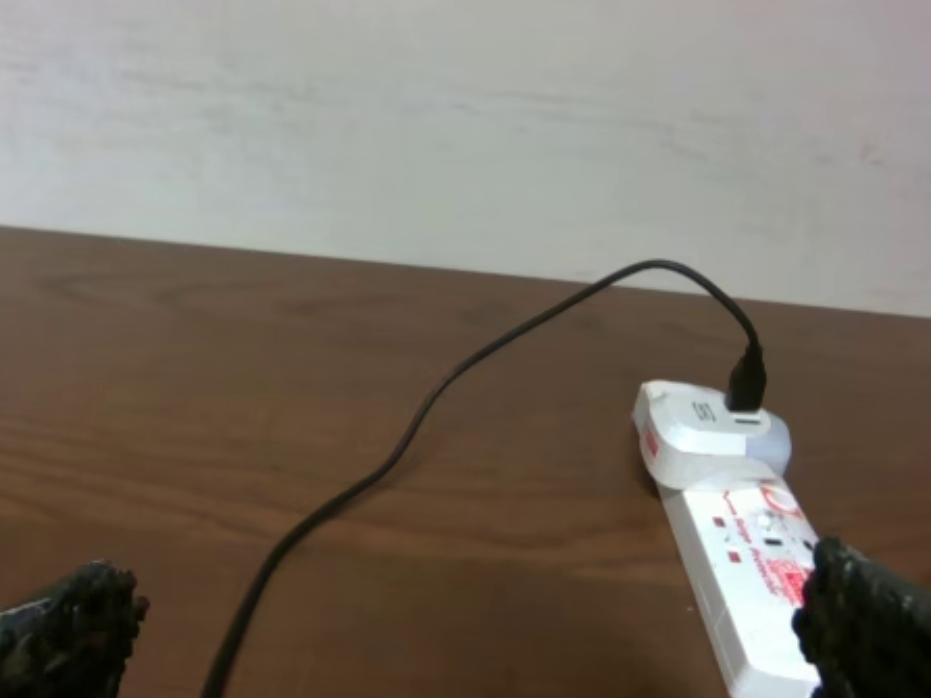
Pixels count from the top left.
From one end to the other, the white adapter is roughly 15.3 cm.
